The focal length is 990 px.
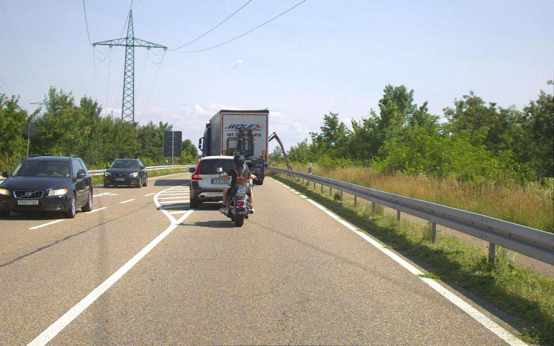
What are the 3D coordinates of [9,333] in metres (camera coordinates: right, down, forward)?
(-2.22, 1.36, 8.26)

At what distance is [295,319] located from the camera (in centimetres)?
915

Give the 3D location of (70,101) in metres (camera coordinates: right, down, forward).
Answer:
(-14.02, -4.66, 67.84)

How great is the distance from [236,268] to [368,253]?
2.85 meters

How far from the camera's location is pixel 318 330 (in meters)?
8.55

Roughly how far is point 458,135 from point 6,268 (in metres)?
40.9

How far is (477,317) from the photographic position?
30.3 ft

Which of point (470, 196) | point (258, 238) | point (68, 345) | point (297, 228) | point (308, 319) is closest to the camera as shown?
point (68, 345)

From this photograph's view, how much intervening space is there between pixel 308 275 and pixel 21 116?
5053 centimetres

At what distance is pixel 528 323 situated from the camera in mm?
8959

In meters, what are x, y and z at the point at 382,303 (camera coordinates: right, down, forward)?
(1.10, 1.37, 10.16)

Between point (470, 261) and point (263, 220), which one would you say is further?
point (263, 220)

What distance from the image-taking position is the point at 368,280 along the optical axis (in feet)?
39.5

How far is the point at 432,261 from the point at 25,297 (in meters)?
6.10

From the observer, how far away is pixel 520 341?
810 cm

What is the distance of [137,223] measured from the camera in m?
21.6

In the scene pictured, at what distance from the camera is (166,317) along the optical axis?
923 cm

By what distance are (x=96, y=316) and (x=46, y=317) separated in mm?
459

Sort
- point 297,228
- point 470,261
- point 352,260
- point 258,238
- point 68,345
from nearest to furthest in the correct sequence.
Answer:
point 68,345 < point 470,261 < point 352,260 < point 258,238 < point 297,228

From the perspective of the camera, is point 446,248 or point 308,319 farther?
point 446,248

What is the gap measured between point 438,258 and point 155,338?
22.0 ft

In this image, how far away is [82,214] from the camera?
24.6 meters
